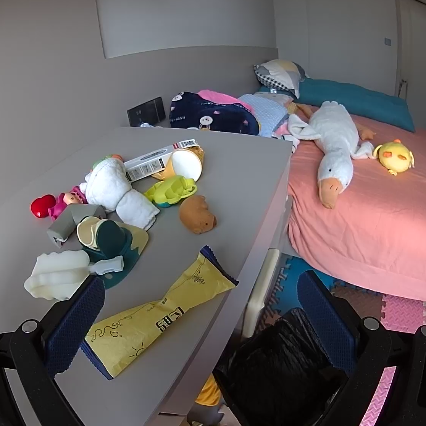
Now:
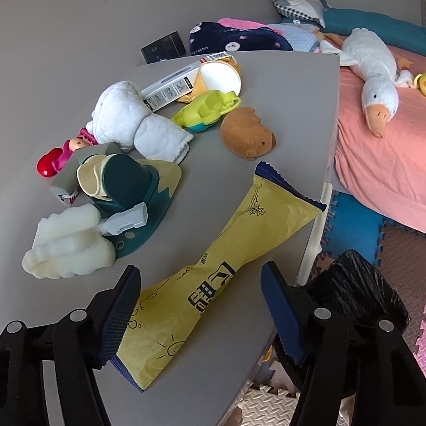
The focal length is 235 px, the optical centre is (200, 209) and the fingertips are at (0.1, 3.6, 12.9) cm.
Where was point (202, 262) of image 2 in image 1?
[163, 303]
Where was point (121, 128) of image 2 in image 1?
[109, 197]
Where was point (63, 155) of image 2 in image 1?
[57, 205]
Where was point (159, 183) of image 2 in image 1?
[132, 242]
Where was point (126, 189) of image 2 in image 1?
[110, 245]
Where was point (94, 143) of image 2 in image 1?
[84, 201]
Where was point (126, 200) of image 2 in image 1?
[108, 252]
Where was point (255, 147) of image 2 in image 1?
[200, 227]
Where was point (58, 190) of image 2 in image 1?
[54, 234]
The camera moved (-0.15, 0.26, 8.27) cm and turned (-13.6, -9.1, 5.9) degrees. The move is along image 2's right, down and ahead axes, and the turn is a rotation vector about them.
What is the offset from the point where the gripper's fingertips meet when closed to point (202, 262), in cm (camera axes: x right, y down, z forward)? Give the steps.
Same point in image 1: (163, 303)
Lens distortion: too large to triangulate
Depth ≈ 12.4 cm
Right of the camera = (x - centre x) * depth / focal length = (202 - 200) * 12.4 / 235 = 0.1 cm
Down from the camera = (y - centre y) * depth / focal length = (262 - 209) * 12.4 / 235 = 2.8 cm
Offset = (right, down, depth) - fingertips = (0.1, 2.8, 12.4) - (0.1, 3.6, 12.9) = (0.0, -0.8, -0.5) cm
Would the fingertips close on that exact spot? yes
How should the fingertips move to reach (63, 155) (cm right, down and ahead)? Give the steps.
Same point in image 1: (57, 205)
Lens distortion: noticeable, but triangulation still works here
With the camera's turn undone = (57, 205) rotated by (13.6, 9.1, -5.9) degrees = (99, 163)
Disparity in x = 99 - 63 = 36 px
Pixels from centre = 99 - 200 = -101 px
Depth = (focal length * move right - pixels from centre * move ahead) / disparity = (235 * (-0.15) - (-101) * 8.27) / 36 = (-35.25 - (-835.27)) / 36 = 800.02 / 36 = 22.2 cm
Right of the camera ≈ -15.1 cm
Down from the camera ≈ -6.0 cm
Offset = (right, down, depth) - fingertips = (-15.1, -6.0, 22.2) - (0.1, 3.6, 12.9) = (-15.2, -9.6, 9.3) cm
Would the fingertips close on that exact spot? no
